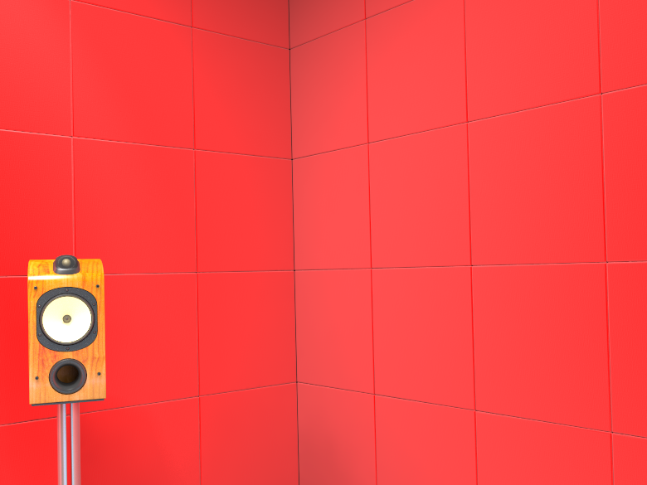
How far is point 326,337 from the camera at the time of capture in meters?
3.13

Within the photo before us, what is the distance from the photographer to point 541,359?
2.32 meters

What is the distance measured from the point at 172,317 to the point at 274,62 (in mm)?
1219

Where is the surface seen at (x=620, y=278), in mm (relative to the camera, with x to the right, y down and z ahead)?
(863, 104, 2120)

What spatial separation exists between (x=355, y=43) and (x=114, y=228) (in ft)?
3.97

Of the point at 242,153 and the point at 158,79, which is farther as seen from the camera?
the point at 242,153

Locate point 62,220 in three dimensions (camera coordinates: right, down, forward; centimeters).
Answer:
(-93, -8, 264)

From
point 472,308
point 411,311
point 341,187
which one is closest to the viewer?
point 472,308

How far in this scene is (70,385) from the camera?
2.09 meters

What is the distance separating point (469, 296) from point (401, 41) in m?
1.01

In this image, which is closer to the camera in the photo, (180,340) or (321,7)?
(180,340)

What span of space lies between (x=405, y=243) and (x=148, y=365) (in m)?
1.09

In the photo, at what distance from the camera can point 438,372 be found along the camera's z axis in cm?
265

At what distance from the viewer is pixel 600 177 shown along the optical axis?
2172 mm

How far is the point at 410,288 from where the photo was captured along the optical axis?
2.76 m

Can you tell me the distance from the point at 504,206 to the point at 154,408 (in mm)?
1517

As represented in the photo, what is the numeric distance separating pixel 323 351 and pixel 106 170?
45.6 inches

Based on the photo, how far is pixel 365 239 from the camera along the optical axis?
295cm

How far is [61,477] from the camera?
210 centimetres

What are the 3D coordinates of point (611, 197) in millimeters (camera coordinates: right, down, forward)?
(844, -131, 2145)

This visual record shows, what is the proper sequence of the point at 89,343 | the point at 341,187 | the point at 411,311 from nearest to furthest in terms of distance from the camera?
the point at 89,343
the point at 411,311
the point at 341,187

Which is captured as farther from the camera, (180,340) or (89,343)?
(180,340)

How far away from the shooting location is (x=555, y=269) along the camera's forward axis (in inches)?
89.9
